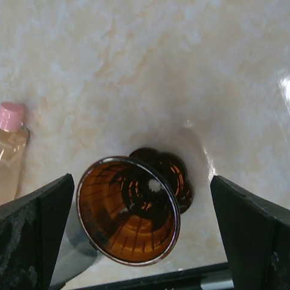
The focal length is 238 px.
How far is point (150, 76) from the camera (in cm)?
27.0
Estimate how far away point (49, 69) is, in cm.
32.1
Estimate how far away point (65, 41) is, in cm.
30.5
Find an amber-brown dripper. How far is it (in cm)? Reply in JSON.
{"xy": [130, 208], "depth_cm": 28.0}
